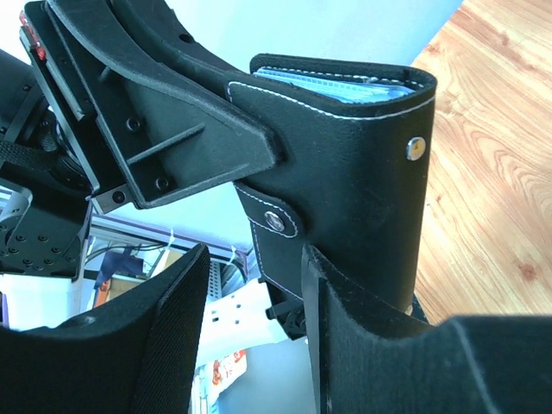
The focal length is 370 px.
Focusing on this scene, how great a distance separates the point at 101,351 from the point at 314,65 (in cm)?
9.8

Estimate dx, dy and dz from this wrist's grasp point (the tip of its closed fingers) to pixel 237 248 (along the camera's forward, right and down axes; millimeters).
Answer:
(658, -75, 72)

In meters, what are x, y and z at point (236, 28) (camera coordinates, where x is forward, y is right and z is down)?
(0.508, -0.054, -0.247)

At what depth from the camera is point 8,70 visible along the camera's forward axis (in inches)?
8.13

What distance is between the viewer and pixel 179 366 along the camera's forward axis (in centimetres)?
9.6

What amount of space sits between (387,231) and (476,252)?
1.077 feet

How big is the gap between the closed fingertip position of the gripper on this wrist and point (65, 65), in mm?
115

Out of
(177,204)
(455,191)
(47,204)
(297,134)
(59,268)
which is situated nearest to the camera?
(297,134)

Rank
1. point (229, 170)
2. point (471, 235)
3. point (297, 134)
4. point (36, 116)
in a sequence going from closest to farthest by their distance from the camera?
1. point (297, 134)
2. point (229, 170)
3. point (36, 116)
4. point (471, 235)

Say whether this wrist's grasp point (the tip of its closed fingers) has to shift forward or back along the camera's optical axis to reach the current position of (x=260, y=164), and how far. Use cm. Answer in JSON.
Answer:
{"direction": "back", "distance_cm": 2.0}

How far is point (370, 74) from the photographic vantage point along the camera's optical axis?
105mm

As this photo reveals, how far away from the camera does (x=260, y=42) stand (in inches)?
20.73

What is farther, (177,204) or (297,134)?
(177,204)

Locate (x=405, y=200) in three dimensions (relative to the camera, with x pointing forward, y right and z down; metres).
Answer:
(0.109, 0.038, -0.002)

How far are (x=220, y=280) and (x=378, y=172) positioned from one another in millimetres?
792

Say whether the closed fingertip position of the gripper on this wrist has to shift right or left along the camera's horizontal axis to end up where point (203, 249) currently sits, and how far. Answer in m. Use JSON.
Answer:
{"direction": "left", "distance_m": 0.019}

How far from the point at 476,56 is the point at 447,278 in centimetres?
27.6

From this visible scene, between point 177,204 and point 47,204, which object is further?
point 177,204

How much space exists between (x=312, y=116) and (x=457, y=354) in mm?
81

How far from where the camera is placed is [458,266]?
15.80 inches

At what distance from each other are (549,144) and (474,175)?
0.075 m

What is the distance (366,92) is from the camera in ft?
0.331

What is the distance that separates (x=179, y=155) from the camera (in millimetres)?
161

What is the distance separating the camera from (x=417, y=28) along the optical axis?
0.545 m

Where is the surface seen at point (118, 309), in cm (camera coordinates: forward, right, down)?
(8.2, -3.5, 2.3)

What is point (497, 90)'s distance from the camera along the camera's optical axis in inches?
16.61

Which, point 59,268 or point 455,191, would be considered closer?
point 59,268
